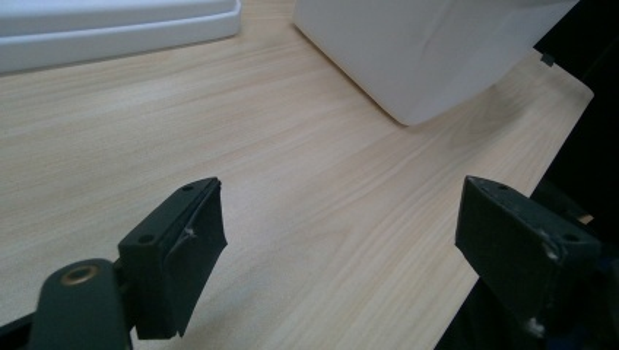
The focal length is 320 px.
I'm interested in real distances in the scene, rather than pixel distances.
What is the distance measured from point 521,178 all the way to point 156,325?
30.3cm

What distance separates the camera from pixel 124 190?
0.566 ft

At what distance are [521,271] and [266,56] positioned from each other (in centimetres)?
26.3

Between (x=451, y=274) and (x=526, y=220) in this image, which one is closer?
(x=526, y=220)

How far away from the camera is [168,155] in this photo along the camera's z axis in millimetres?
193

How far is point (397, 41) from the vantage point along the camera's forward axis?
0.248m

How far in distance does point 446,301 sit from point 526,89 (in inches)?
13.72

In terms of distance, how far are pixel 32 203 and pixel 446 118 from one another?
313 millimetres

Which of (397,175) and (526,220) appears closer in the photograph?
(526,220)

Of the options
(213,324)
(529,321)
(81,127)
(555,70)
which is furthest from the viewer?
(555,70)

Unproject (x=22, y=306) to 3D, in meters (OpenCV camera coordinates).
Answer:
(-0.113, 0.052, 0.124)

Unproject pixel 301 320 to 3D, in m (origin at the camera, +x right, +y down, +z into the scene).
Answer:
(-0.004, 0.070, 0.153)

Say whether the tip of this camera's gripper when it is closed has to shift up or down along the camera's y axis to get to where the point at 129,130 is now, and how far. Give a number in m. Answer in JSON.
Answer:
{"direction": "up", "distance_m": 0.035}

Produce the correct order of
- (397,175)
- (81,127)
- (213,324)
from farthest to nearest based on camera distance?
(397,175)
(81,127)
(213,324)

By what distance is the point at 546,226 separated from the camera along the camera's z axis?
0.068m

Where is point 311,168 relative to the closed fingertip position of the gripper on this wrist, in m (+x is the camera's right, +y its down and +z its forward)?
(-0.008, -0.012, 0.105)

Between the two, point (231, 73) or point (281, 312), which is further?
point (231, 73)

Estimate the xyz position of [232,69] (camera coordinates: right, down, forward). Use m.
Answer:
(-0.063, -0.087, 0.258)

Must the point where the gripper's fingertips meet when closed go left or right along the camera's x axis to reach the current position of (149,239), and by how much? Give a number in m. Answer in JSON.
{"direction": "left", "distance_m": 0.044}

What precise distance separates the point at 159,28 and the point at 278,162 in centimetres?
13.7

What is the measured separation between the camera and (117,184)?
0.173m

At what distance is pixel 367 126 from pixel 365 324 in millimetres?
159

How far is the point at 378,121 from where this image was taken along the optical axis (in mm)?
275

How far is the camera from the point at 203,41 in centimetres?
26.9

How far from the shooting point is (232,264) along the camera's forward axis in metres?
0.162

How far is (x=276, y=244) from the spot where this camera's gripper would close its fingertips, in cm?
7.6

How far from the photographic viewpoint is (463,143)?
0.284 metres
